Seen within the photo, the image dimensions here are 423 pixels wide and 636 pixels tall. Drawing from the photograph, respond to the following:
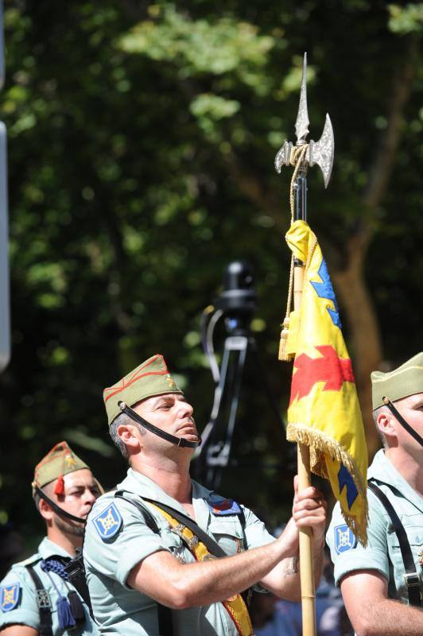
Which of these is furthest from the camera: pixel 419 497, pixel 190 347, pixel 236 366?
pixel 190 347

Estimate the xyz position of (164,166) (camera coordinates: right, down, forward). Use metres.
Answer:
(-0.60, -1.94, 26.33)

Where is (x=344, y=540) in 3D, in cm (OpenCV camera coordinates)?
(47, 79, 733)

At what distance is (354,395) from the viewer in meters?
6.89

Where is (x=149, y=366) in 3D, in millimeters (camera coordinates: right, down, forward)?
(-241, 189, 7961)

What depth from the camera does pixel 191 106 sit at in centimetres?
2005

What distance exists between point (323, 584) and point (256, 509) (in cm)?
213

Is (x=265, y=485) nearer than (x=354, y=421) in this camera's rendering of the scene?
No

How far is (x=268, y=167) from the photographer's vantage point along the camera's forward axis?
854 inches

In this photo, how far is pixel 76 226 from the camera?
2872 centimetres

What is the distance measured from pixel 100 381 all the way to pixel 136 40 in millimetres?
10012

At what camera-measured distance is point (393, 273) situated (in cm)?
2705

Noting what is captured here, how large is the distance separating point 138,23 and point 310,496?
15044 millimetres

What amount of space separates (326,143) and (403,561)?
4.95 ft

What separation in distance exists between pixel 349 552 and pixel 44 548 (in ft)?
9.76

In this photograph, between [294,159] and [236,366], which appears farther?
[236,366]

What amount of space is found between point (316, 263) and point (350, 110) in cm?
1555

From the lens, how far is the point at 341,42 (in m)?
21.3

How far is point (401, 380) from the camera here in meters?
8.02

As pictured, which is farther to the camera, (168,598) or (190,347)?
(190,347)

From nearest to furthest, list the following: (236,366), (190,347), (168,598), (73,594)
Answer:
(168,598) < (73,594) < (236,366) < (190,347)

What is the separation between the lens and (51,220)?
2917 centimetres

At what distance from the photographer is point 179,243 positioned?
25344 millimetres
